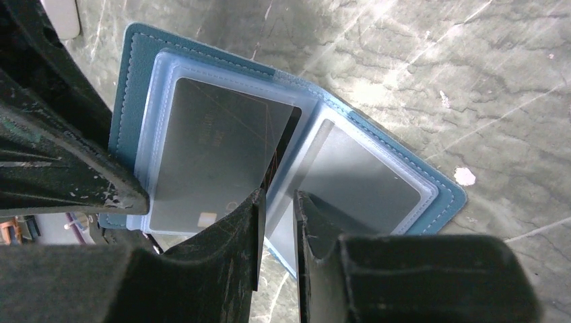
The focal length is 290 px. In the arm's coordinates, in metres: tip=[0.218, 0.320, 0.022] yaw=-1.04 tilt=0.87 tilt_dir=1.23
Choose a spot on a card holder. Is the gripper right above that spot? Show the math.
Card holder: pixel (207, 103)
Spot straight below the gripper: (297, 188)
Error right in the picture ≈ -0.010 m
Error up in the picture ≈ 0.048 m
Picture right, in the arm's axes = (cos(yaw), sin(yaw)) = (cos(-1.04), sin(-1.04)) = (0.506, -0.862)
Picture up, in the arm's axes = (-sin(yaw), cos(yaw)) = (0.862, 0.506)
Move = error right · picture right + error up · picture up = -0.010 · (0.506, -0.862) + 0.048 · (0.862, 0.506) = (0.036, 0.033) m
Target = tip + move = (0.218, 0.320) + (0.036, 0.033) = (0.254, 0.353) m
Length of the move = √(0.036² + 0.033²) = 0.049 m
Lined up (within 0.02 m)? 0.049 ≥ 0.02, so no
